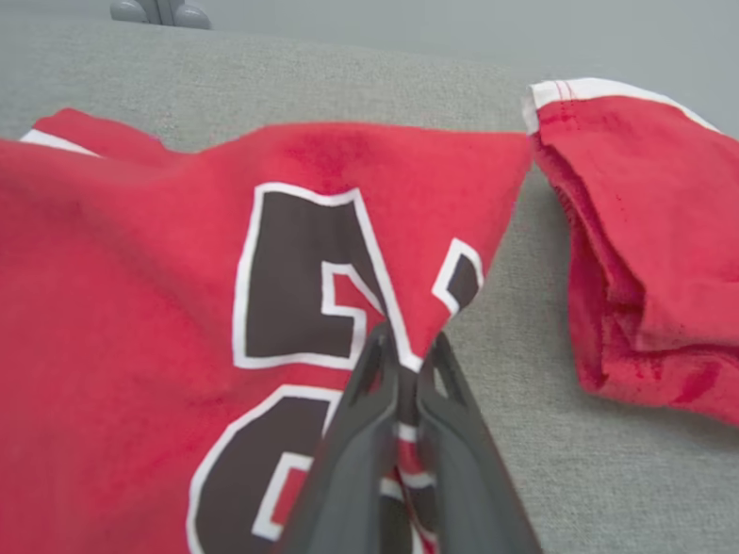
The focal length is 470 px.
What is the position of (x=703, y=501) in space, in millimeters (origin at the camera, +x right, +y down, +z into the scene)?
(126, 85, 164)

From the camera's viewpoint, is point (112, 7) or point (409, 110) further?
point (112, 7)

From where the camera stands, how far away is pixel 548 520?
0.154 metres

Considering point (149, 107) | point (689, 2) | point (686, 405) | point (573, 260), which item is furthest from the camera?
point (689, 2)

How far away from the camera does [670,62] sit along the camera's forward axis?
61.5 cm

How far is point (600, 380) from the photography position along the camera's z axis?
6.18 inches

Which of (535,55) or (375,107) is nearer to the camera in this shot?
(375,107)

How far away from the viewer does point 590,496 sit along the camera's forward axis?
0.160 m

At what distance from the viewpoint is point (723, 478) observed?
0.557 ft

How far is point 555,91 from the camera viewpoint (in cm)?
21.0

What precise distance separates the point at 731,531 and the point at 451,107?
0.804 ft

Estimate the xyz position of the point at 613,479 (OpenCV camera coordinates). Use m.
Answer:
(0.090, 0.075, 0.164)

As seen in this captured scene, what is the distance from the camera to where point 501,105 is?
28.8 cm

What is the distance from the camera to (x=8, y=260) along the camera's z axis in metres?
0.148

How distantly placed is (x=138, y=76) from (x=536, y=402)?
10.33 inches

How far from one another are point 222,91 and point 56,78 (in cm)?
8.7

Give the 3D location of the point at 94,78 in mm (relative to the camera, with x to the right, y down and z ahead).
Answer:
(-147, -106, 257)

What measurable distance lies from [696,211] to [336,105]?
0.605 feet

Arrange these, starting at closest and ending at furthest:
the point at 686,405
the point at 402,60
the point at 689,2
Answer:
the point at 686,405 < the point at 402,60 < the point at 689,2

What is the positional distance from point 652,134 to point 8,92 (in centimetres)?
31.1

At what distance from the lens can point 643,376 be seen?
0.151 metres

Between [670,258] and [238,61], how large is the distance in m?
0.253

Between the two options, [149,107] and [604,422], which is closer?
[604,422]
